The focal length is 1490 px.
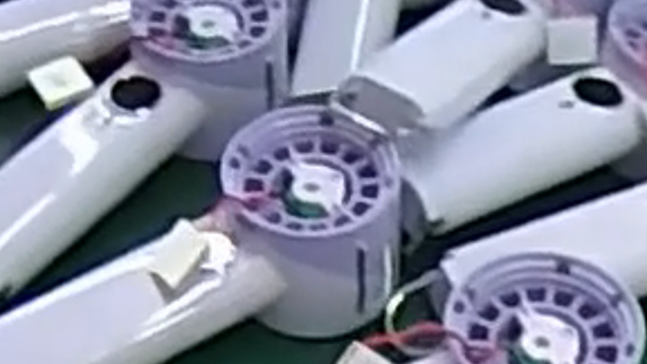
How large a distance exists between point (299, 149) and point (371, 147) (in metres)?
0.027

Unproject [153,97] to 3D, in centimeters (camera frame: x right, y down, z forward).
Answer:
(-6.8, -3.4, 59.3)

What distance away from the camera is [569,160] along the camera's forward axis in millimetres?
610

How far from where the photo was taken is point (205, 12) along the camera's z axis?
0.606 meters

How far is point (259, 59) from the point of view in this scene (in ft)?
1.955

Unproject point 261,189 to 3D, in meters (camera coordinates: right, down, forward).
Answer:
(-0.022, 0.003, 0.538)

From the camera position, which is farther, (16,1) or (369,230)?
(16,1)

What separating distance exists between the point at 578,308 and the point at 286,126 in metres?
0.126

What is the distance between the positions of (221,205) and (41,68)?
0.354 feet

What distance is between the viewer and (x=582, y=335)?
19.58 inches

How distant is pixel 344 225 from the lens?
0.517 m

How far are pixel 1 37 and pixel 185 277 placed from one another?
174 millimetres

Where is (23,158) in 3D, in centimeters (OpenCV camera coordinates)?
(-11.5, -0.9, 56.5)

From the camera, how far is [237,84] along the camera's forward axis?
59.4 centimetres

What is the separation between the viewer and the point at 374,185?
528 millimetres

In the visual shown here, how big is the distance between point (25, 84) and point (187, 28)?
0.229 ft

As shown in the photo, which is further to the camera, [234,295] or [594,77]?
[594,77]

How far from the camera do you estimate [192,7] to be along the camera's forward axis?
0.607 meters

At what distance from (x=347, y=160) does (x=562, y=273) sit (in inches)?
3.60

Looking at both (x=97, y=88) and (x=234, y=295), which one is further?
(x=97, y=88)

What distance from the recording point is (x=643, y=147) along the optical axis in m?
0.606
